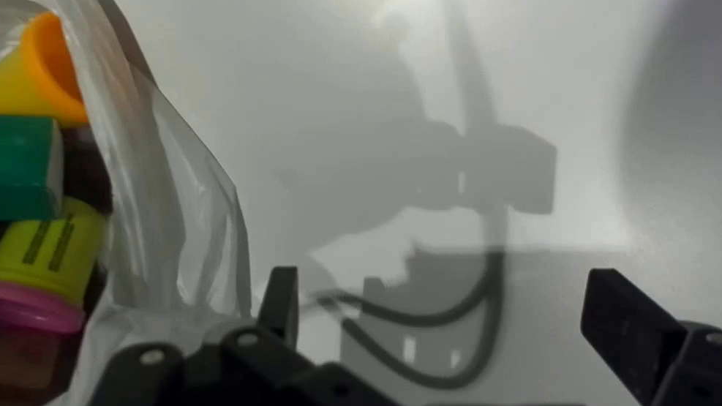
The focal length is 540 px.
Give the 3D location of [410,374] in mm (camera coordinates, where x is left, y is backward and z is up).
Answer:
(-24, -269, -86)

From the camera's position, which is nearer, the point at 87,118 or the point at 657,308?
the point at 657,308

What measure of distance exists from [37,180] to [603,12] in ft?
0.783

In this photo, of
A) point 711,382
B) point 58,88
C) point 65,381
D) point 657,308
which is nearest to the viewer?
point 711,382

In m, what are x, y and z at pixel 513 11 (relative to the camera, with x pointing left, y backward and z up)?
(-0.063, -0.227, 0.079)

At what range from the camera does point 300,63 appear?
0.247 meters

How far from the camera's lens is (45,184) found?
216 mm

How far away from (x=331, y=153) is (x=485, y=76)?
77 millimetres

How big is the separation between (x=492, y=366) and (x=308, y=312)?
9.4 cm

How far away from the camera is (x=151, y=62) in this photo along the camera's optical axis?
0.259 meters

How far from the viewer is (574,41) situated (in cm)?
22.5

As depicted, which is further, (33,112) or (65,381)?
(65,381)

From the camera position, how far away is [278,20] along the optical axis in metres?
0.244

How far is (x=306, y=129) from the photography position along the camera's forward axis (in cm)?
25.3

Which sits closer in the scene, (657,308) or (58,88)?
(657,308)

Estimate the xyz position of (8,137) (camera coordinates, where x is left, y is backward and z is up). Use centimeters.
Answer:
(14.5, -21.7, 2.7)

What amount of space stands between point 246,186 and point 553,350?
0.166 metres

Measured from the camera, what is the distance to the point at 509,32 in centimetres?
22.8

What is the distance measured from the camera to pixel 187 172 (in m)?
0.250

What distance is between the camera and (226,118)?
0.258 m

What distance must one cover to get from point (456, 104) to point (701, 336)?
14.4cm

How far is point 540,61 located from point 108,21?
0.620ft

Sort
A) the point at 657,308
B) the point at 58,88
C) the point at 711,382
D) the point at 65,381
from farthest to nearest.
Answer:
1. the point at 65,381
2. the point at 58,88
3. the point at 657,308
4. the point at 711,382
